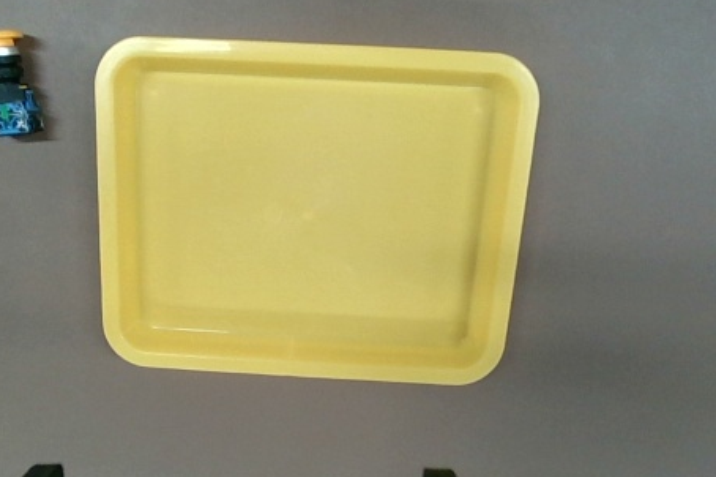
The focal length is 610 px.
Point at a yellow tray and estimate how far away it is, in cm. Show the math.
Position in the image: (313, 204)
Edge pixels: (99, 198), (521, 221)
Apparent size = sqrt((521 - 99)^2 + (221 - 198)^2) = 423 px
Physical size: about 33.5 cm
Distance from the camera = focal length * physical size / apparent size = 610 * 33.5 / 423 = 48.3 cm
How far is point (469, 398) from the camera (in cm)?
54.6
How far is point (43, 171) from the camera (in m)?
0.509
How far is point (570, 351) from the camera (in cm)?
53.0
